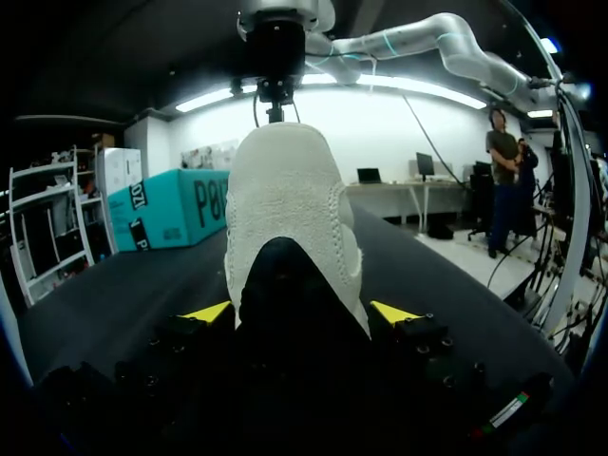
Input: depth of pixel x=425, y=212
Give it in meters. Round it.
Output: about 2.68 m
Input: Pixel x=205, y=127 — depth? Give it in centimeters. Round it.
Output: about 295 cm
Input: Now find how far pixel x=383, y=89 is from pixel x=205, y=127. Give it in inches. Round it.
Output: about 128 in
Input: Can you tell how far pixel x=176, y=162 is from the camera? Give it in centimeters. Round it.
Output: about 310 cm
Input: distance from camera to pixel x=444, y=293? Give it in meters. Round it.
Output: about 0.14 m
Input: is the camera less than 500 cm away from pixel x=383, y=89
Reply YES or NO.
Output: YES
